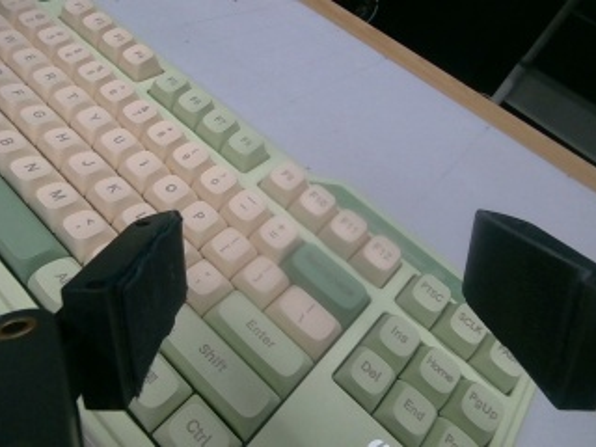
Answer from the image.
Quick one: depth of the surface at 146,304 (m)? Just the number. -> 0.076
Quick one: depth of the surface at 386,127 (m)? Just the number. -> 0.318
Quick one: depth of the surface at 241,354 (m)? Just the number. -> 0.144
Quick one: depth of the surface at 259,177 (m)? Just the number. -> 0.199
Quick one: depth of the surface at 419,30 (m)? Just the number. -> 1.633
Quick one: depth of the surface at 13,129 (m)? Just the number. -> 0.178
